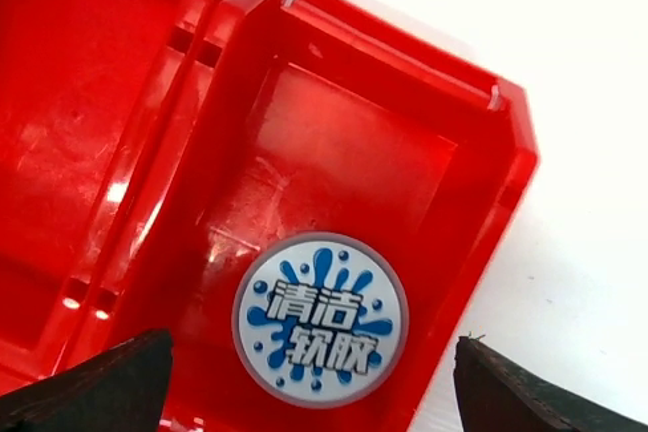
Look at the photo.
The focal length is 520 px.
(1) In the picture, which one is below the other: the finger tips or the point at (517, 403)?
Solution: The point at (517, 403) appears below the finger tips in the picture.
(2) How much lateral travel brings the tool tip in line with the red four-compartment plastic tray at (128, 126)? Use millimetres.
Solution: Something like 60 millimetres left.
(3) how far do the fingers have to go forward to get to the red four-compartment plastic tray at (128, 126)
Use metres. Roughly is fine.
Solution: About 0.06 metres, forward only.
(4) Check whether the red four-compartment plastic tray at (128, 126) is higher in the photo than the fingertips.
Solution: Yes.
